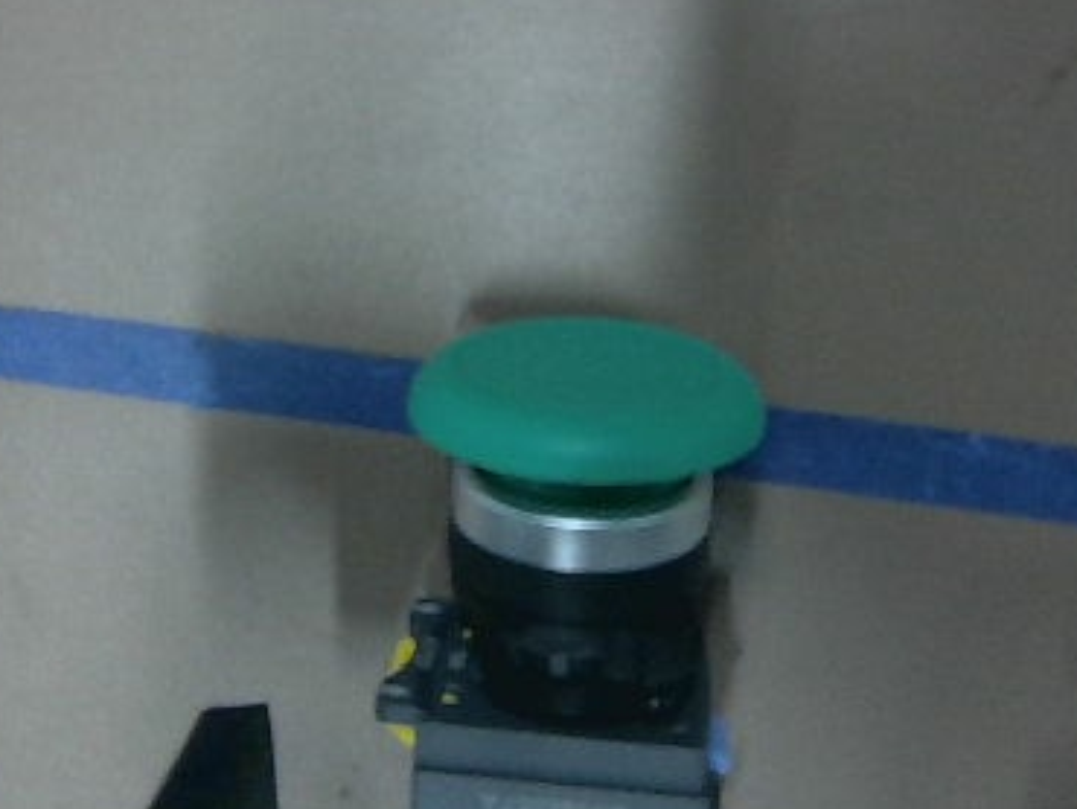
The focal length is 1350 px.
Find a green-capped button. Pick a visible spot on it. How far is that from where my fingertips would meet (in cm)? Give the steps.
Where the fingertips would meet: pixel (674, 730), depth ≈ 16.0 cm
Green-capped button: pixel (534, 400), depth ≈ 14.2 cm
Ahead = object depth − fingertip depth = 14.2 − 16.0 = -1.8 cm
Right of the fingertips ≈ -1.6 cm
Down from the fingertips ≈ -4.1 cm
Straight-line distance = √(ahead² + right² + down²) = √((-1.8)² + (-1.6)² + (-4.1)²) = 4.8 cm
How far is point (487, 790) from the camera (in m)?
0.149
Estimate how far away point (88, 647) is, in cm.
17.9
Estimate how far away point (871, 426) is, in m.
0.167
